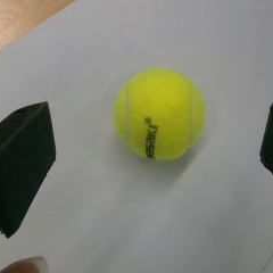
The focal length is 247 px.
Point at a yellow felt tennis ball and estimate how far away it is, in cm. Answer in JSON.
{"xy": [159, 113], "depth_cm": 15.2}
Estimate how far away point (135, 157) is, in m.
0.203
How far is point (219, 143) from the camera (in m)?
0.211
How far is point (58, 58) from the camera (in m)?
0.240
